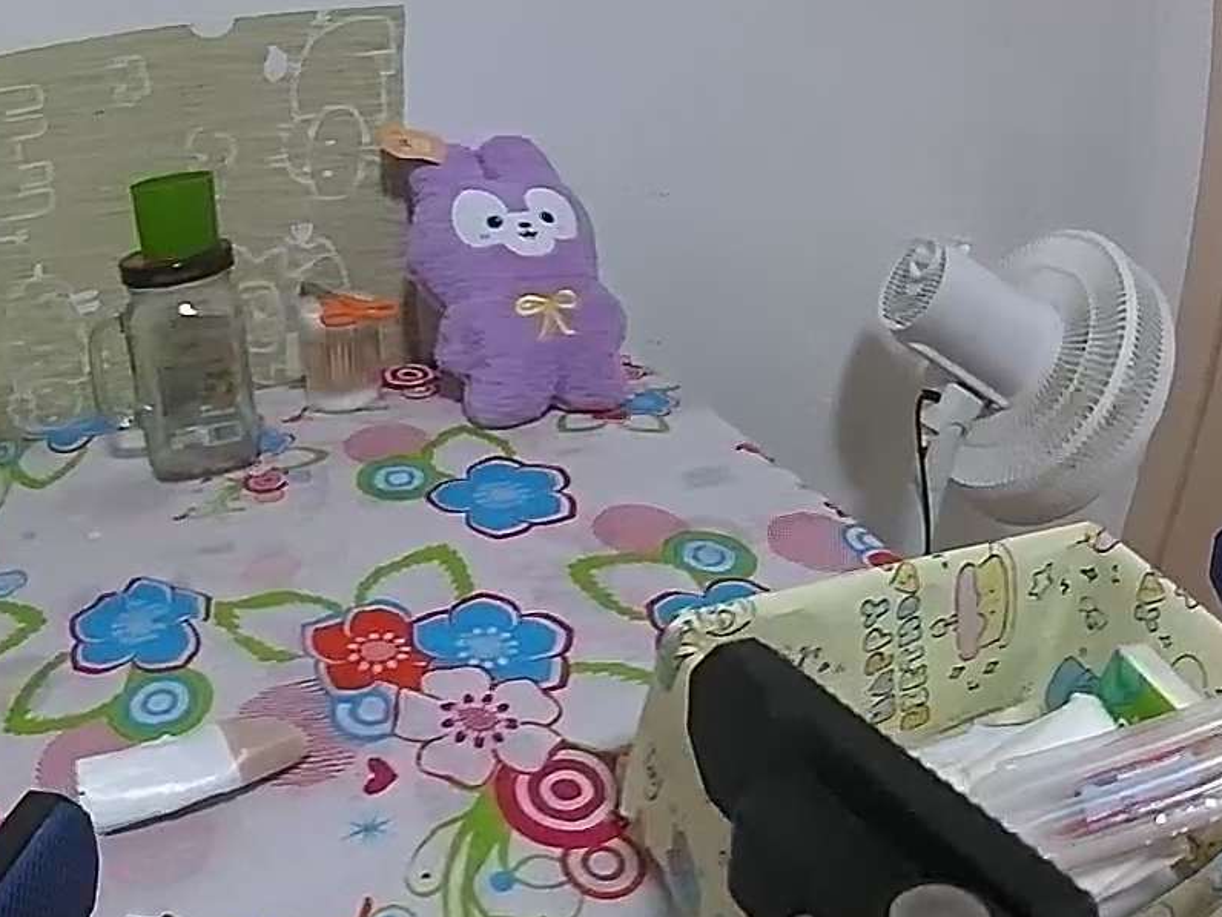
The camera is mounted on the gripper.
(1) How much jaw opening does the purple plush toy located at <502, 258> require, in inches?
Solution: To fit around the purple plush toy located at <502, 258>, the fingers should spread 4.6 inches.
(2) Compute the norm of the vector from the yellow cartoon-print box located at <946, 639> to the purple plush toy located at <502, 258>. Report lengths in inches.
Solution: The yellow cartoon-print box located at <946, 639> and the purple plush toy located at <502, 258> are 16.3 inches apart.
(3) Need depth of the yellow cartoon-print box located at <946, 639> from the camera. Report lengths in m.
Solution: Relative to the camera, the yellow cartoon-print box located at <946, 639> sits at a depth of 0.312 metres.
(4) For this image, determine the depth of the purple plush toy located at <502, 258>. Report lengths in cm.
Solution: From the lens, the purple plush toy located at <502, 258> is about 62.5 centimetres away.
